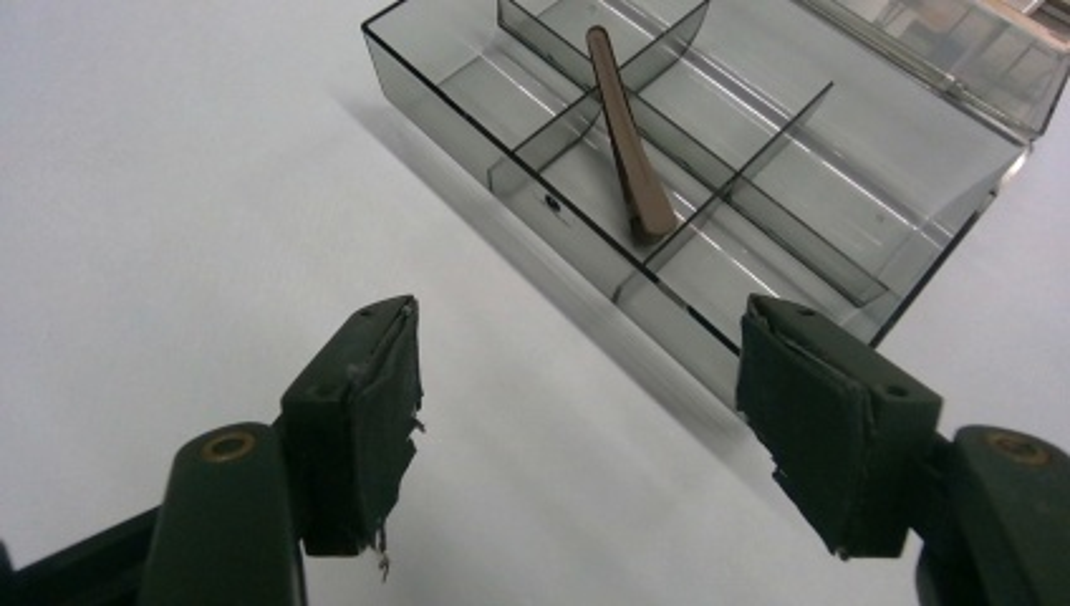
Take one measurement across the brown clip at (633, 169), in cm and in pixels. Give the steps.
True span ≈ 7.6 cm
Endpoints: (588, 52), (661, 241)
Span in pixels = sqrt((661 - 588)^2 + (241 - 52)^2) = 203 px
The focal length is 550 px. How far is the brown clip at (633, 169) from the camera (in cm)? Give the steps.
Depth = focal length * true span / span in pixels = 550 * 7.6 / 203 = 20.6 cm
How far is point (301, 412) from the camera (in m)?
0.068
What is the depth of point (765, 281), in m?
0.193
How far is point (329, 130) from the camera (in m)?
0.218
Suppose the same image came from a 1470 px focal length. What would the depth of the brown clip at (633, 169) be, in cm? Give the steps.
Depth = focal length * true span / span in pixels = 1470 * 7.6 / 203 = 55.0 cm
